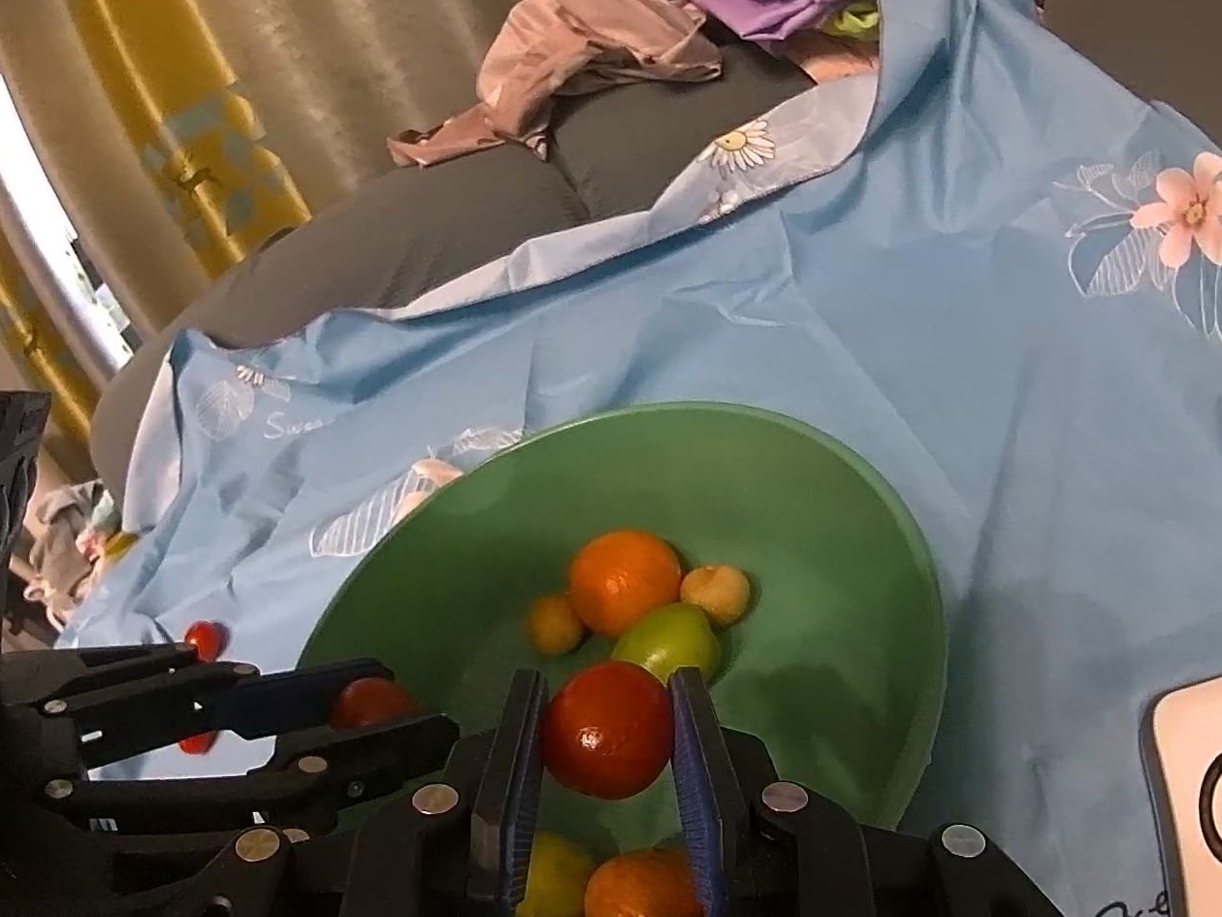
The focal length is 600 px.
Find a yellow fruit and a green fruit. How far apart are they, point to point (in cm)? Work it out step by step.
Yellow fruit: at (720, 591), depth ≈ 21.9 cm
Green fruit: at (671, 638), depth ≈ 20.2 cm
Offset in the image plane ≈ 2.5 cm
Depth offset = 21.9 − 20.2 = 1.7 cm
Total distance = √(offset in the image plane² + depth offset²) = √(2.5² + 1.7²) = 3.0 cm
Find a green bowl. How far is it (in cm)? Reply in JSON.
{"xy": [833, 665], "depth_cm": 19.1}
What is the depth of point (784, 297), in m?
0.395
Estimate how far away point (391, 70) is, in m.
0.743
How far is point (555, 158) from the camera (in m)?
0.523
